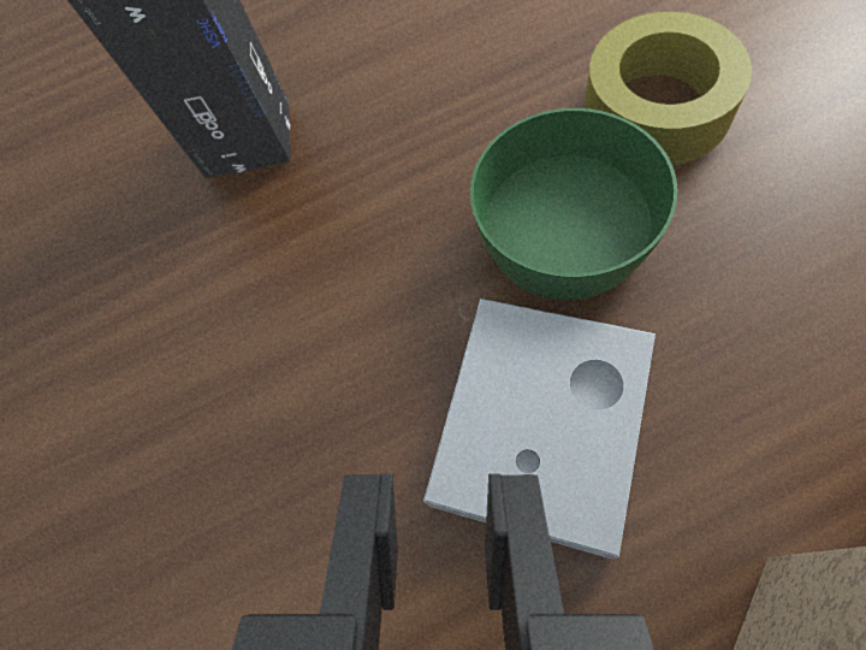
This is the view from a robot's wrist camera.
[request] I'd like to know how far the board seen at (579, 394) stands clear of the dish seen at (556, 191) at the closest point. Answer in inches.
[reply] 0.3 inches
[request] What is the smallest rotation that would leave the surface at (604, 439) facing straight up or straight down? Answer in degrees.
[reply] 0 degrees
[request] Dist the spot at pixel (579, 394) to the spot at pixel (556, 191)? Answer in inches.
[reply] 2.8 inches
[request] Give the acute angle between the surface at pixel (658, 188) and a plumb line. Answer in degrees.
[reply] 9 degrees
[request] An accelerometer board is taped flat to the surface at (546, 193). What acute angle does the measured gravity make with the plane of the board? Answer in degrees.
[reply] 90 degrees
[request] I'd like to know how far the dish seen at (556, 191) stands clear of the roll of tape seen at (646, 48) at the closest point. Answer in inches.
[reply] 0.2 inches
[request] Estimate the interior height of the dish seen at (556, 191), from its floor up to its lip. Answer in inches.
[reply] 0.7 inches
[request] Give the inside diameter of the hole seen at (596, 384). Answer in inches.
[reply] 0.6 inches
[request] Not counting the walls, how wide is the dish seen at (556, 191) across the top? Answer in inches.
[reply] 2.3 inches
